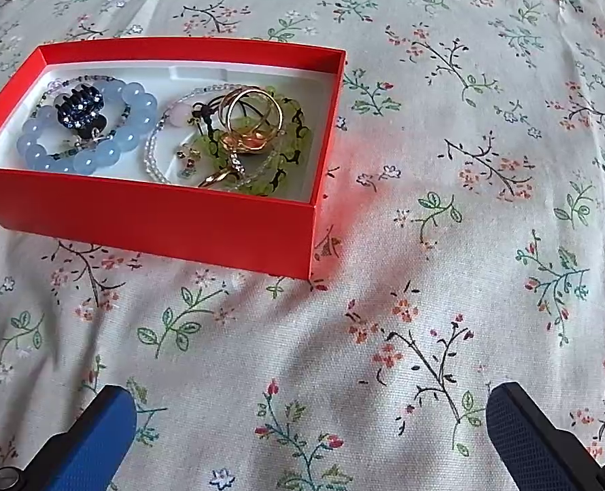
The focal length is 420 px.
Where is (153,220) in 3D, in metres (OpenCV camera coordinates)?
(-0.059, -0.010, 0.160)

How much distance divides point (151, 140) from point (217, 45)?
0.058m

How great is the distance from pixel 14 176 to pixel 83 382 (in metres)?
0.095

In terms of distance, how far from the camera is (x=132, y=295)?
0.178 meters

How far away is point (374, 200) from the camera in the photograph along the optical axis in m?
0.200

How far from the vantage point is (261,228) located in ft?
0.501

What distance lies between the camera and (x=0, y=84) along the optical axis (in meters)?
0.251

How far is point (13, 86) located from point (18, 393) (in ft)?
0.527

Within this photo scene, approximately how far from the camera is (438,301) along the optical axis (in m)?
0.173

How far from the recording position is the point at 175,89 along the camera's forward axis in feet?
0.627

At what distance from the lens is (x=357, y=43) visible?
257mm

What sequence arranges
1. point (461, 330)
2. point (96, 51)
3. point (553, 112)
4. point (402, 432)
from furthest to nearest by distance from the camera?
1. point (553, 112)
2. point (96, 51)
3. point (461, 330)
4. point (402, 432)

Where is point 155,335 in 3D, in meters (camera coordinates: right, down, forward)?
(-0.065, 0.039, 0.173)

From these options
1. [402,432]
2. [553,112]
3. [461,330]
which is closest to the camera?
[402,432]

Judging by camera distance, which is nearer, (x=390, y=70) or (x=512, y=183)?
(x=512, y=183)

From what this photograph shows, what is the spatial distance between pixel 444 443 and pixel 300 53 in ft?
0.599

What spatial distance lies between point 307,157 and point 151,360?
0.356 ft

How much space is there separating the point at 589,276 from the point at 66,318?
0.859 feet

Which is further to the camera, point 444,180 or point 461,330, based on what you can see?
point 444,180

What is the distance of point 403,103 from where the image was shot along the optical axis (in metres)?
0.233

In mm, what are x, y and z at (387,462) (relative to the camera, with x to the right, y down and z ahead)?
(33, 84, 145)

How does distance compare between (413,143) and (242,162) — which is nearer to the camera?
(242,162)

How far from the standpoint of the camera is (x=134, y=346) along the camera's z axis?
17.0cm
